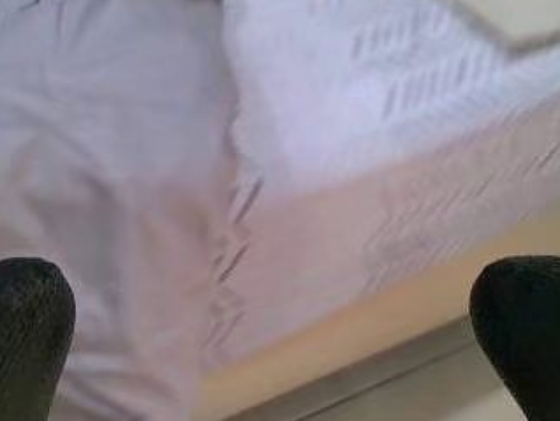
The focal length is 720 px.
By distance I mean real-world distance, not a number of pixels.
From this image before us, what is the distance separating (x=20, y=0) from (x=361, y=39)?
294 millimetres

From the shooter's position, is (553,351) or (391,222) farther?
(391,222)

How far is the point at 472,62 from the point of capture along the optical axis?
0.648m

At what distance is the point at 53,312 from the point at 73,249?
13.38 inches

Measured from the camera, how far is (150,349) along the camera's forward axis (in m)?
0.448

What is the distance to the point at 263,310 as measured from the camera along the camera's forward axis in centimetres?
60.8

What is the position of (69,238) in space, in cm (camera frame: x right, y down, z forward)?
(-12.6, 1.7, 42.0)

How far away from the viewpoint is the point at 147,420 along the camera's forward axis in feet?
1.524

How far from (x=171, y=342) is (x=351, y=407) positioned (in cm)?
47.7

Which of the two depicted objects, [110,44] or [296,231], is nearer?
[110,44]

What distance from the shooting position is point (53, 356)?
0.095m

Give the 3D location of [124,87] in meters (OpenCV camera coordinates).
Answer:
(-0.104, -0.082, 0.471)

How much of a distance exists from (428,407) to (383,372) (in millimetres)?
70

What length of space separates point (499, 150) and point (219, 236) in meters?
0.306

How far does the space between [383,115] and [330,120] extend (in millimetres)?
47

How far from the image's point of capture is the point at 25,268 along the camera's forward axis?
9.2cm

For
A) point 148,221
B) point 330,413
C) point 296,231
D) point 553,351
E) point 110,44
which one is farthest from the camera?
point 330,413

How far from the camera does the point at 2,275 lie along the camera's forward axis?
8.8 centimetres

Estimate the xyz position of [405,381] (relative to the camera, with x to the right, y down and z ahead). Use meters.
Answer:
(0.160, 0.219, 0.917)

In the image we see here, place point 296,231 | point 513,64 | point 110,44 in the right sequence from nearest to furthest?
point 110,44 → point 296,231 → point 513,64

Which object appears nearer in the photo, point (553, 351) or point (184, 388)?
point (553, 351)

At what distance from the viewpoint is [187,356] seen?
476 millimetres

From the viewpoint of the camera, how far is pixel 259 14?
0.661 meters
